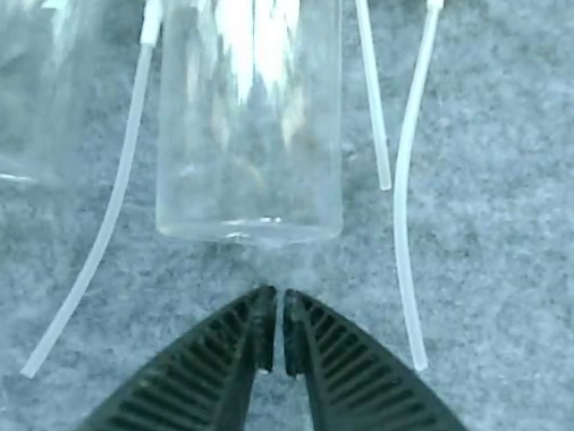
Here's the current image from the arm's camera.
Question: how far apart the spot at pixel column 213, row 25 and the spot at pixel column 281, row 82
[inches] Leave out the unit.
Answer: 0.8

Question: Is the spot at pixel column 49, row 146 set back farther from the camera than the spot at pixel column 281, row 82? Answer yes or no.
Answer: Yes.

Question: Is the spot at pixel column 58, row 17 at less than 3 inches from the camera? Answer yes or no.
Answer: No.

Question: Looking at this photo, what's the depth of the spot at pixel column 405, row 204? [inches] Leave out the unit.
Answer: 5.3

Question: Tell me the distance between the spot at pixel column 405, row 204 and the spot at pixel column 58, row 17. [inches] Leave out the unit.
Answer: 4.5

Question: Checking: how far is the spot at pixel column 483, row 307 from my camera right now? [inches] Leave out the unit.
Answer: 5.1

